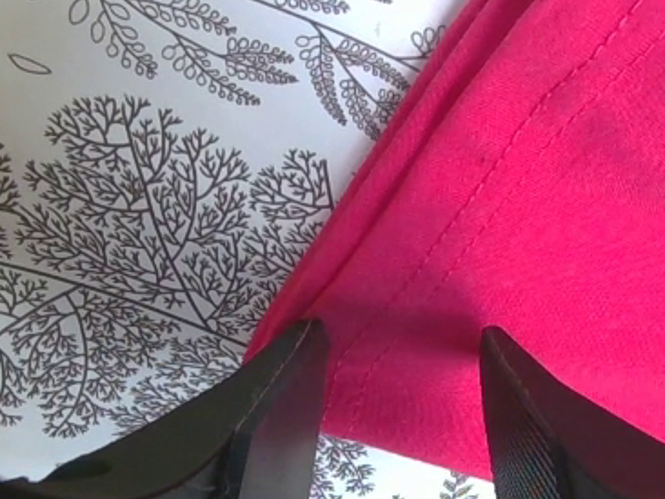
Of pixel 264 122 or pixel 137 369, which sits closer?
pixel 264 122

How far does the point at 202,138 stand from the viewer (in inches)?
5.24

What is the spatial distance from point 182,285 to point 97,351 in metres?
0.02

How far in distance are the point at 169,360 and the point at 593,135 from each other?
98mm

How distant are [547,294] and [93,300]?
93mm

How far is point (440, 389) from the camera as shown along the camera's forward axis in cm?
15.8

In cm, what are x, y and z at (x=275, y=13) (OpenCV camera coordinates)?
(-1.0, -4.0, 12.4)

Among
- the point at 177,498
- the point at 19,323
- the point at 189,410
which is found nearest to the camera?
the point at 177,498

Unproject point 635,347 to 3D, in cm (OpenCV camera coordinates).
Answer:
(6.9, 2.2, 15.6)

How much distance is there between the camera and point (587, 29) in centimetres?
12.1

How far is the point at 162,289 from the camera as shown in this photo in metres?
0.15

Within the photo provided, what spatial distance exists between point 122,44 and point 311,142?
0.04 meters

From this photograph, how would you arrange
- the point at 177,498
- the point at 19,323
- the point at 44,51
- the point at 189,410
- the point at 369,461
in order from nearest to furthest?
the point at 177,498
the point at 189,410
the point at 44,51
the point at 19,323
the point at 369,461

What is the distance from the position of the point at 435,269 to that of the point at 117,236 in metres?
0.06

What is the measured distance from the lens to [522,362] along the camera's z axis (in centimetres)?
11.5

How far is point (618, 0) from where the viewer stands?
0.389 feet

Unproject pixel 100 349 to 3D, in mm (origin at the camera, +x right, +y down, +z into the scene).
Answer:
(-48, 21, 153)

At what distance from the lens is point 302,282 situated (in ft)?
0.48

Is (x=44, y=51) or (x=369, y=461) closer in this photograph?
(x=44, y=51)

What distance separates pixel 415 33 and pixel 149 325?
0.259ft

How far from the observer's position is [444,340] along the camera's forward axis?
6.04 inches

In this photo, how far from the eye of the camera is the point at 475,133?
0.13m

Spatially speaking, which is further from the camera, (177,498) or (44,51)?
(44,51)
